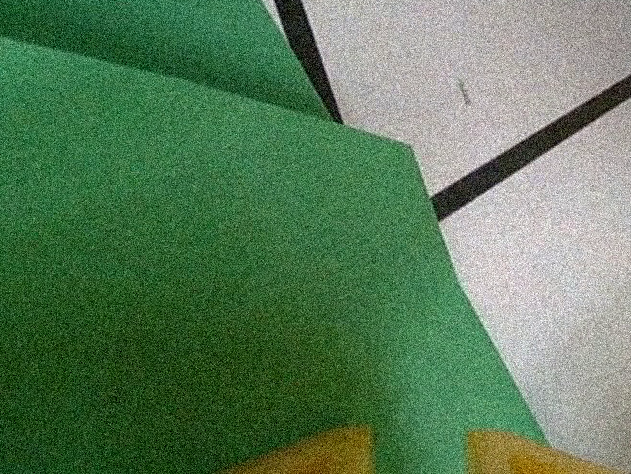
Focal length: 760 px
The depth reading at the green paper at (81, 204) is 7.1 centimeters.
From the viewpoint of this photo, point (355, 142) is 8.7 centimeters away.
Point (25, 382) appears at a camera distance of 7.0 centimeters.
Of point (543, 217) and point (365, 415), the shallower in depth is point (365, 415).
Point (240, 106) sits 7.9 centimeters from the camera.
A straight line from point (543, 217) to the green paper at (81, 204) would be 7.8 centimeters long.
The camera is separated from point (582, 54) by 12.7 centimeters.
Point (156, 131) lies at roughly 7.4 centimeters from the camera.
